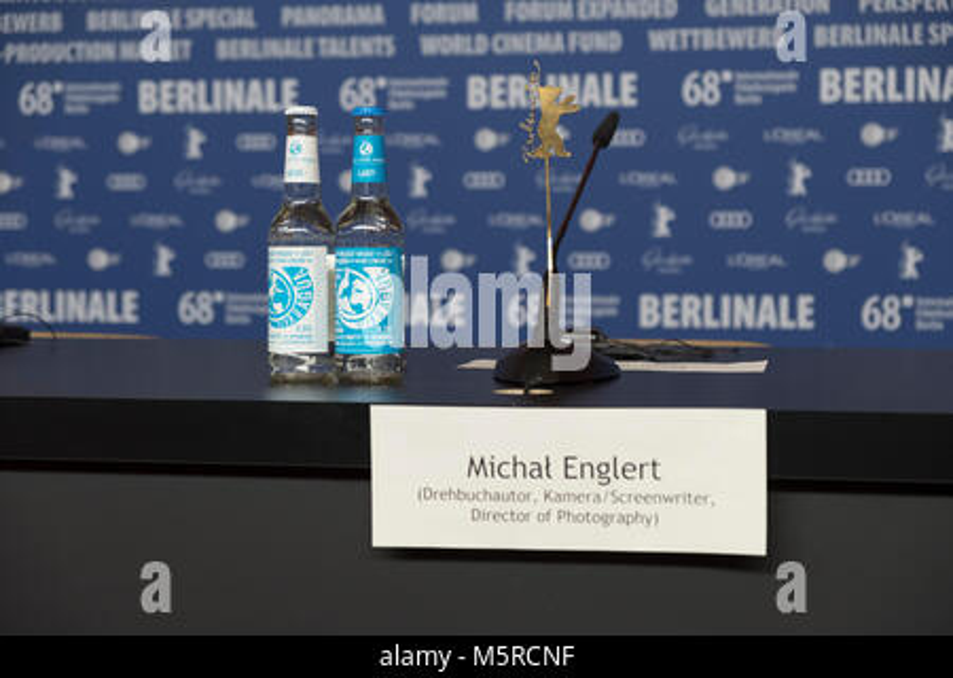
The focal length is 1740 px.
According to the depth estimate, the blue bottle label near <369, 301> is 4.7 ft from the camera.
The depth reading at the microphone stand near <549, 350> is 4.9 ft.
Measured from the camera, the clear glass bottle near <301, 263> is 4.8 ft away.
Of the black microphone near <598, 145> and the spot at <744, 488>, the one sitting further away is the black microphone near <598, 145>.
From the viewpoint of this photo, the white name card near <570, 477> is 4.4 ft away.
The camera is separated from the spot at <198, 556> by 4.7 ft.
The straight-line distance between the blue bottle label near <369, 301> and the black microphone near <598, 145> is 0.8 ft.
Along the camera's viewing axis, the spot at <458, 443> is 4.4 ft out.
